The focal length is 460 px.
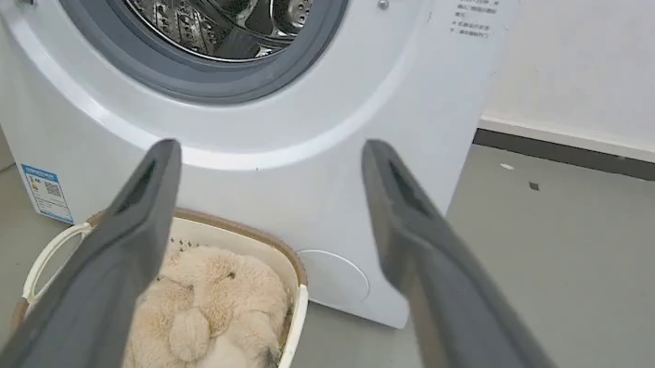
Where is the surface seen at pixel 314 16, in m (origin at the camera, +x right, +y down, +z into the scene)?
(-0.011, -0.155, 0.407)

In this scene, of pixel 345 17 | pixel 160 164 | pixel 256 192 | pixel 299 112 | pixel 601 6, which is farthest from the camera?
pixel 601 6

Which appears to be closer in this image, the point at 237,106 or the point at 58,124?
the point at 237,106

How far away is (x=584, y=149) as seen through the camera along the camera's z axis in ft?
3.205

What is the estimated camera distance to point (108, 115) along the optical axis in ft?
1.783

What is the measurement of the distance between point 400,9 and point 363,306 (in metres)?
0.402

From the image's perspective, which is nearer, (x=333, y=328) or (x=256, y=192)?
(x=256, y=192)

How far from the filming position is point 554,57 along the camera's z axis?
2.854 feet

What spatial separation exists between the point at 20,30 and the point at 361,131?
0.424m

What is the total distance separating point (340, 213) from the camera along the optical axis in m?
0.541

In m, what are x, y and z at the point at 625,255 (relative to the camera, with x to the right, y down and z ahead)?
(0.499, 0.117, 0.845)

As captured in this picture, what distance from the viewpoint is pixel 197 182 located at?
0.564 metres

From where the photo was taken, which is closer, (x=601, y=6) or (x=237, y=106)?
(x=237, y=106)

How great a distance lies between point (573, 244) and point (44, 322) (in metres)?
0.915

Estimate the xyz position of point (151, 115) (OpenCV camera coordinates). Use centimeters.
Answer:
(-21.8, -8.4, 53.4)

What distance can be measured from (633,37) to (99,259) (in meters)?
0.974

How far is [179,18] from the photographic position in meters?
0.749

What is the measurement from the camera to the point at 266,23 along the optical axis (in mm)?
822

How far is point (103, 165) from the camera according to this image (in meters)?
0.592

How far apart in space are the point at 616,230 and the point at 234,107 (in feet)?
2.444

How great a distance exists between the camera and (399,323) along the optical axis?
0.653m

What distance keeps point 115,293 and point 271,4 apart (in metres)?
0.806

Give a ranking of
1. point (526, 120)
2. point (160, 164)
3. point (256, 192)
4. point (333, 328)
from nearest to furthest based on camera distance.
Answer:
point (160, 164), point (256, 192), point (333, 328), point (526, 120)
